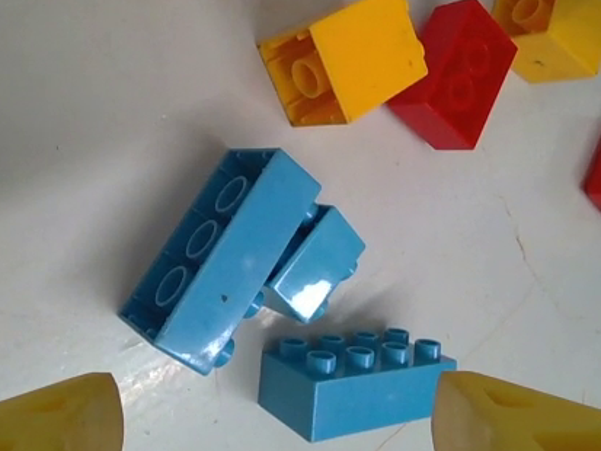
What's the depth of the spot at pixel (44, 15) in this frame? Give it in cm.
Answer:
The spot at pixel (44, 15) sits about 15.0 cm away.
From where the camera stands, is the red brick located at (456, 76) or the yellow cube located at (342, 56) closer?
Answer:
The yellow cube is closer.
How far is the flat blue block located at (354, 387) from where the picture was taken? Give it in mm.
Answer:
Roughly 185 mm.
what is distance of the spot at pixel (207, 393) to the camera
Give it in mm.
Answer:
Roughly 191 mm.
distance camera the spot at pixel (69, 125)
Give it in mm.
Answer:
I'd say 157 mm.
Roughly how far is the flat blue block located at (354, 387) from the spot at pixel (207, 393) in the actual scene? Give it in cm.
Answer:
About 4.8 cm apart.
